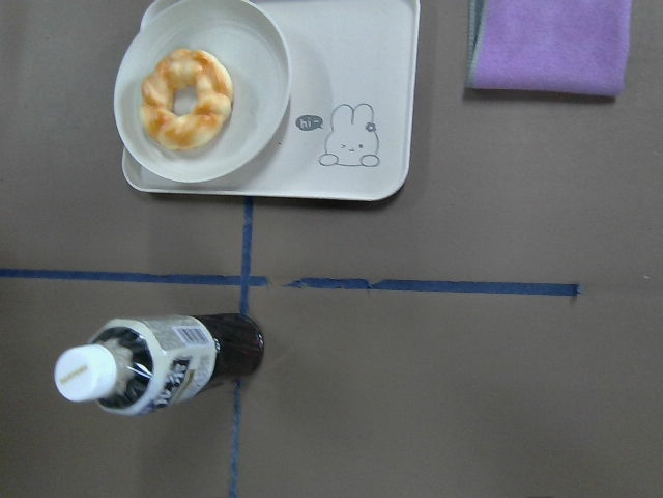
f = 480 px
the point at <144, 142> z-depth ... 51 centimetres
the point at <437, 332> z-depth ... 43 centimetres
the point at <390, 283> z-depth ... 45 centimetres
the point at <318, 300> z-depth ... 46 centimetres
the point at <269, 140> z-depth ... 49 centimetres
the point at <210, 78> z-depth ... 48 centimetres
